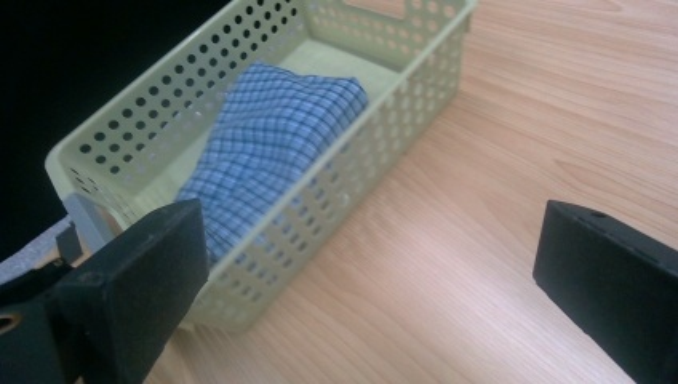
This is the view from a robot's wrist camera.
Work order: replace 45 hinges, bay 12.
Question: farther from camera: the surface at (664, 191) or the surface at (264, 85)?
Answer: the surface at (264, 85)

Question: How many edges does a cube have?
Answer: A cube has 12 edges.

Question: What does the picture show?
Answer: A folded blue checked cloth lies in a pale green plastic basket with round holes, on a wood-grain surface, with dark gripper jaws at the edges.

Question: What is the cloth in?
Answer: The cloth is in a pale green plastic basket.

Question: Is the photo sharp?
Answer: No, the photo is somewhat soft and grainy.

Question: What's the camera's distance to the basket at pixel (384, 96)?
Answer: 21.0cm

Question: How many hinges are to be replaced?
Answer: The work order calls for 45 hinges.

